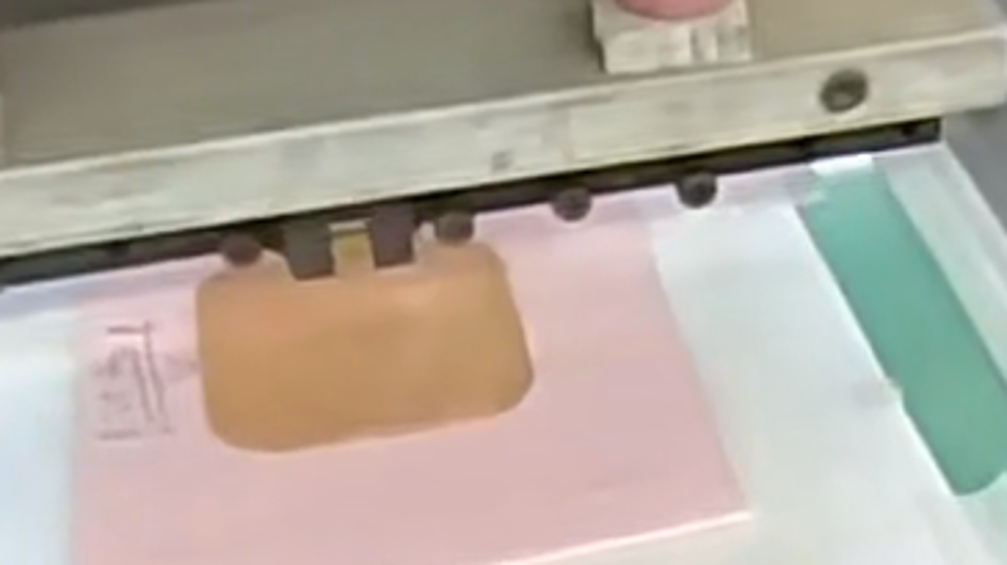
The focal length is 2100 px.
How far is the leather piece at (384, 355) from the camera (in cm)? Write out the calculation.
Opposite edges: (200, 361), (521, 312)
Physical span ≈ 8.5 cm
Span in the image = √((521 − 200)² + (361 − 312)²) = 325 px
Distance = focal length × physical span ÷ span in the image = 2100 × 8.5 ÷ 325 = 54.9 cm
